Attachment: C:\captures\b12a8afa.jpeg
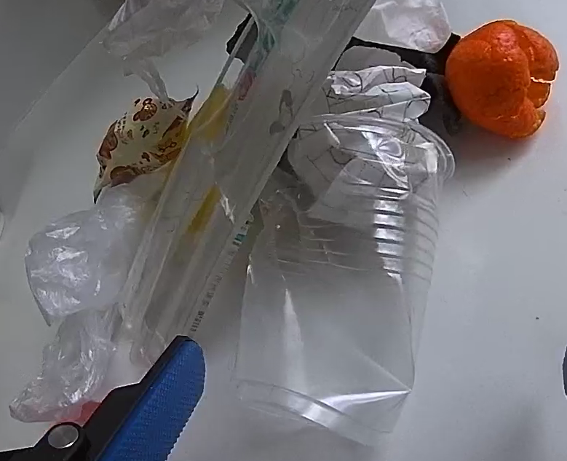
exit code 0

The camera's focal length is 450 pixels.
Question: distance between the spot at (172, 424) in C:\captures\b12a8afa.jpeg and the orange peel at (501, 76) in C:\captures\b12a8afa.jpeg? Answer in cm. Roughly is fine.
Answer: 15

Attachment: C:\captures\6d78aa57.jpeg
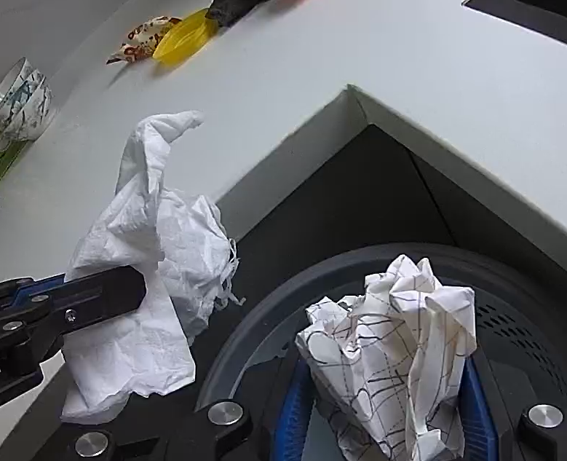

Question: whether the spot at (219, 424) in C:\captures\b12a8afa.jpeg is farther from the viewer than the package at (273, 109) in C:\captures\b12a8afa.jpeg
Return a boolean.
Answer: True

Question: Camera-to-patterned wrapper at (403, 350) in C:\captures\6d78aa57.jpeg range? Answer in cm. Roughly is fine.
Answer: 9

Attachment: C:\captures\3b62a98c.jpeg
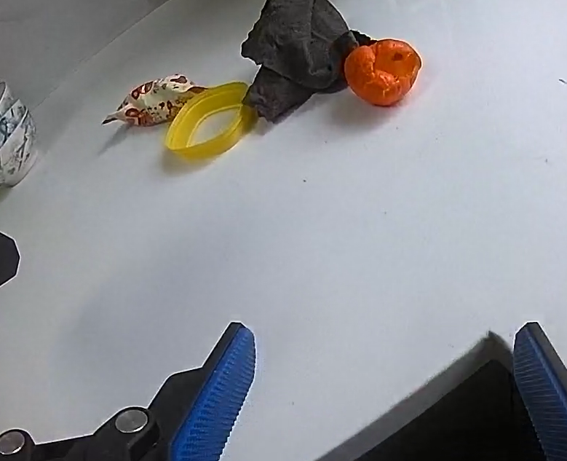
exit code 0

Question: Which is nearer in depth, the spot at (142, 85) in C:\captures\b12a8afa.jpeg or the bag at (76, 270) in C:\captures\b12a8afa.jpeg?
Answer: bag at (76, 270) in C:\captures\b12a8afa.jpeg

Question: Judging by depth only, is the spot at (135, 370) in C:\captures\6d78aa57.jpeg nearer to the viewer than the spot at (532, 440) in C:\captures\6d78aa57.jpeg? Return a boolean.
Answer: False

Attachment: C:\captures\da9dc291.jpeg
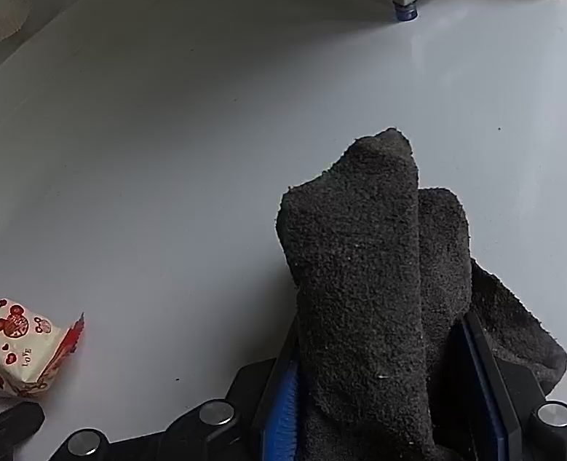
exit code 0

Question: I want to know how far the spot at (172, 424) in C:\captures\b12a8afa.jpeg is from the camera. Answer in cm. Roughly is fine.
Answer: 10

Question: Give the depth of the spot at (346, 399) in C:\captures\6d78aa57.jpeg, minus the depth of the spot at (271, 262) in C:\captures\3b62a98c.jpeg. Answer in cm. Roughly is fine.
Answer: -16

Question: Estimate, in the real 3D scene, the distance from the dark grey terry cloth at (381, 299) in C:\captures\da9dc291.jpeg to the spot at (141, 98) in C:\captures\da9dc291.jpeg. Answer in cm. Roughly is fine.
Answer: 22

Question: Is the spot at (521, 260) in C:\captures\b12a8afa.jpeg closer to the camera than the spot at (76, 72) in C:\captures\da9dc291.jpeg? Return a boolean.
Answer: True

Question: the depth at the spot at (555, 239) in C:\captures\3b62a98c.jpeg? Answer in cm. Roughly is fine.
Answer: 18

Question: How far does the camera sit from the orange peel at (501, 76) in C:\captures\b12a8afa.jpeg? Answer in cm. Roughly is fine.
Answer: 13

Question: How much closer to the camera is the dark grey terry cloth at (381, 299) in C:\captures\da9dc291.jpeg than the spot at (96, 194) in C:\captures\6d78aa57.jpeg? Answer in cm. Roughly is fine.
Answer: 30

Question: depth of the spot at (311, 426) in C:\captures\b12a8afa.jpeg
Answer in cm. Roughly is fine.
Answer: 15

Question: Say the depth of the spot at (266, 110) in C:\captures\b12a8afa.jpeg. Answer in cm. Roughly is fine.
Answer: 14

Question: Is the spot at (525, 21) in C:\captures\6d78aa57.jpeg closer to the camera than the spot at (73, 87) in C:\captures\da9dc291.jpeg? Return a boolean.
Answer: True

